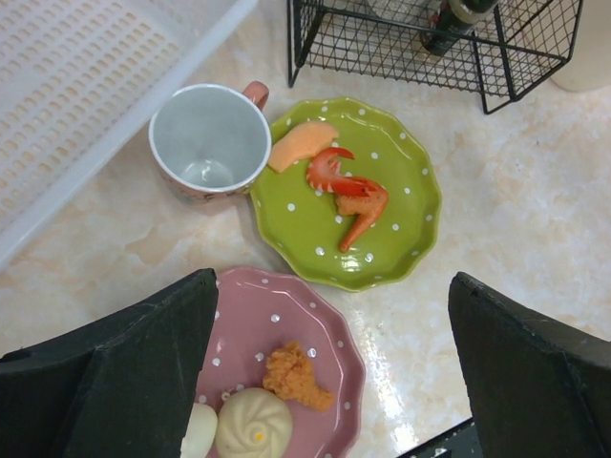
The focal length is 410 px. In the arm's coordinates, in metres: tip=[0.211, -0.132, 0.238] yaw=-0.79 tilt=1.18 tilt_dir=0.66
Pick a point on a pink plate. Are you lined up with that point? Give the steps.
Pink plate: pixel (275, 312)
Going straight down, the gripper lands at: (254, 323)
Gap right in the image ~ 0.018 m
Gap up in the image ~ 0.010 m
Image right, in the arm's axes = (cos(yaw), sin(yaw)) = (cos(-0.79), sin(-0.79)) = (0.704, -0.710)
Image up, in the arm's axes = (-sin(yaw), cos(yaw)) = (0.710, 0.704)
Move = gap right * image right + gap up * image up = 0.018 * (0.704, -0.710) + 0.010 * (0.710, 0.704) = (0.020, -0.006) m
Target = tip + move = (0.211, -0.132) + (0.020, -0.006) = (0.231, -0.138) m
Length of the move = sqrt(0.020**2 + (-0.006)**2) = 0.021 m
Lined up (within 0.02 m)? 0.021 >= 0.02, so no
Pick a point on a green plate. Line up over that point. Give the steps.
Green plate: pixel (300, 224)
Going straight down, the gripper lands at: (254, 323)
Gap right in the image ~ 0.038 m
Gap up in the image ~ 0.091 m
Image right, in the arm's axes = (cos(yaw), sin(yaw)) = (cos(-0.79), sin(-0.79)) = (0.704, -0.710)
Image up, in the arm's axes = (-sin(yaw), cos(yaw)) = (0.710, 0.704)
Move = gap right * image right + gap up * image up = 0.038 * (0.704, -0.710) + 0.091 * (0.710, 0.704) = (0.091, 0.037) m
Target = tip + move = (0.211, -0.132) + (0.091, 0.037) = (0.302, -0.095) m
Length of the move = sqrt(0.091**2 + 0.037**2) = 0.098 m
Lined up before moving (within 0.02 m)? 0.098 >= 0.02, so no
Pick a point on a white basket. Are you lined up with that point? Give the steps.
White basket: pixel (47, 75)
Going straight down, the gripper lands at: (254, 323)
Gap right in the image ~ -0.191 m
Gap up in the image ~ 0.206 m
Image right, in the arm's axes = (cos(yaw), sin(yaw)) = (cos(-0.79), sin(-0.79)) = (0.704, -0.710)
Image up, in the arm's axes = (-sin(yaw), cos(yaw)) = (0.710, 0.704)
Move = gap right * image right + gap up * image up = -0.191 * (0.704, -0.710) + 0.206 * (0.710, 0.704) = (0.012, 0.281) m
Target = tip + move = (0.211, -0.132) + (0.012, 0.281) = (0.223, 0.149) m
Length of the move = sqrt(0.012**2 + 0.281**2) = 0.281 m
Lined up (within 0.02 m)? 0.281 >= 0.02, so no
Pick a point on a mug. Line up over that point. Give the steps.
Mug: pixel (207, 129)
Going straight down, the gripper lands at: (254, 323)
Gap right in the image ~ -0.052 m
Gap up in the image ~ 0.150 m
Image right, in the arm's axes = (cos(yaw), sin(yaw)) = (cos(-0.79), sin(-0.79)) = (0.704, -0.710)
Image up, in the arm's axes = (-sin(yaw), cos(yaw)) = (0.710, 0.704)
Move = gap right * image right + gap up * image up = -0.052 * (0.704, -0.710) + 0.150 * (0.710, 0.704) = (0.070, 0.143) m
Target = tip + move = (0.211, -0.132) + (0.070, 0.143) = (0.281, 0.011) m
Length of the move = sqrt(0.070**2 + 0.143**2) = 0.159 m
Lined up before moving (within 0.02 m)? 0.159 >= 0.02, so no
